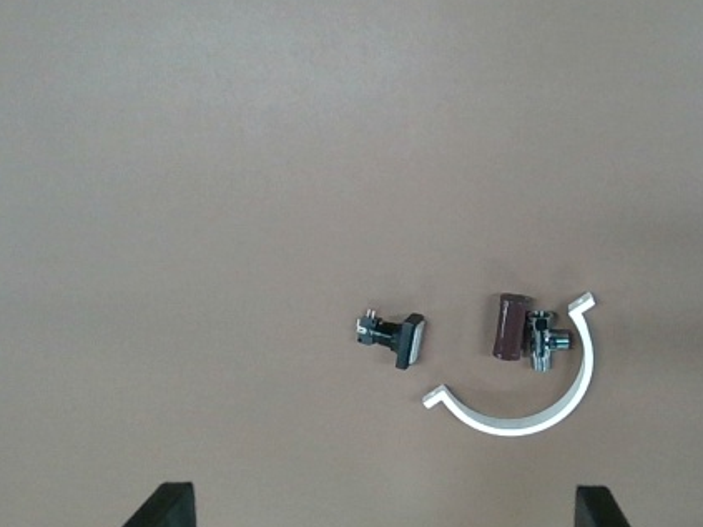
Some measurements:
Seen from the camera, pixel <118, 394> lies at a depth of 29.3 in.
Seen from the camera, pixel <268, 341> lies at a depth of 27.3 in.
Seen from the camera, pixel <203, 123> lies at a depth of 25.9 in.
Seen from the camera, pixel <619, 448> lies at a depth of 24.9 in.
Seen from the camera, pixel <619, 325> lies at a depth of 23.9 in.
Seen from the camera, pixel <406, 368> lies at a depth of 25.0 in.
